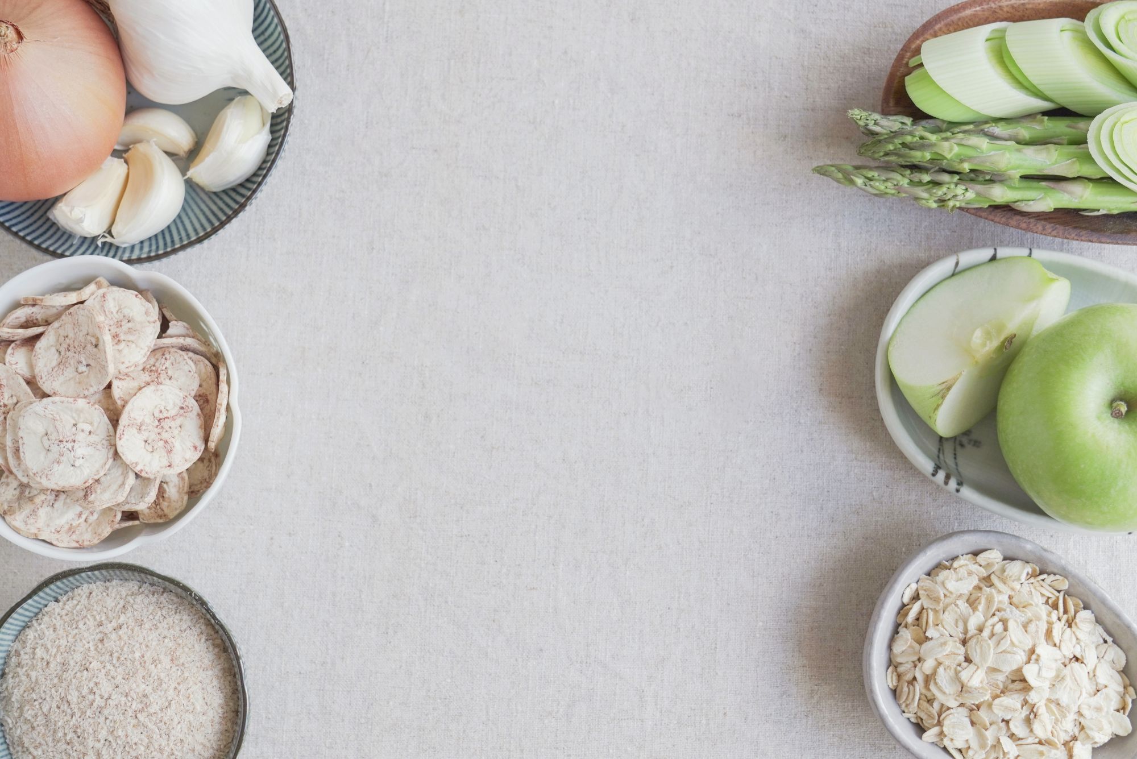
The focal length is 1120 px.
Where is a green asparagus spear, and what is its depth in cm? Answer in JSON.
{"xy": [980, 153], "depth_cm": 38.2}
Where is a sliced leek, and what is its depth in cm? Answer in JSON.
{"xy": [980, 71], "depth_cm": 38.6}
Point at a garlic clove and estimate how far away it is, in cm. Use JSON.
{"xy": [146, 195], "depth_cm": 36.9}
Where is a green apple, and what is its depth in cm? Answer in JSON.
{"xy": [970, 337], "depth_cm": 38.7}
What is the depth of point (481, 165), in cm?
40.9
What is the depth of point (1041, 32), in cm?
38.2
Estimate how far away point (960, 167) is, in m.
0.382
